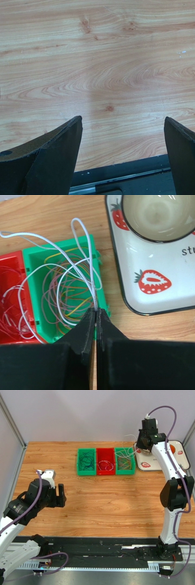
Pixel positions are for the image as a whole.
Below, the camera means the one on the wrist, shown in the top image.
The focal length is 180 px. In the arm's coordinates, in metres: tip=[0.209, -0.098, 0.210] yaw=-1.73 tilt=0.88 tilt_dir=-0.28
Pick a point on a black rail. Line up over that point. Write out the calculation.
Black rail: pixel (151, 170)
Where the gripper would land: (108, 107)
Offset right in the picture ≈ 0.095 m
Offset up in the picture ≈ -0.140 m
Picture right, in the arm's axes = (cos(yaw), sin(yaw)) = (cos(-1.73), sin(-1.73)) = (-0.159, -0.987)
Picture up, in the arm's axes = (-sin(yaw), cos(yaw)) = (0.987, -0.159)
Move = offset right · picture right + offset up · picture up = 0.095 · (-0.159, -0.987) + (-0.140) · (0.987, -0.159) = (-0.153, -0.072) m
Target = tip + move = (0.209, -0.098) + (-0.153, -0.072) = (0.056, -0.170) m
Distance to move = √((-0.153)² + (-0.072)²) = 0.169 m
Already lined up (within 0.02 m)? 0.169 ≥ 0.02, so no
